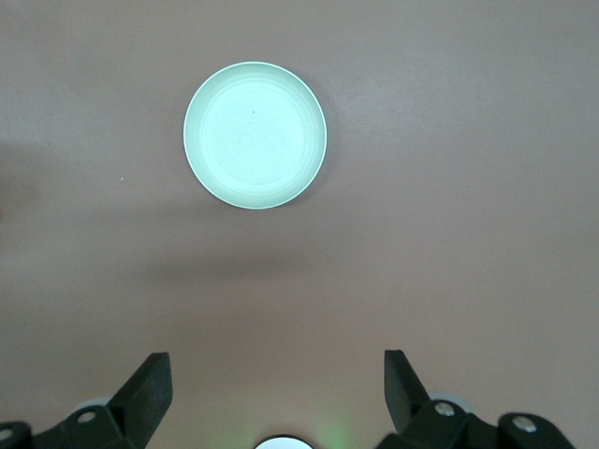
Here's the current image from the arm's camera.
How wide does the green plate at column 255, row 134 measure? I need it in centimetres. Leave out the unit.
22.6

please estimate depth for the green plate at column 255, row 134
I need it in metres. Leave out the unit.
0.583

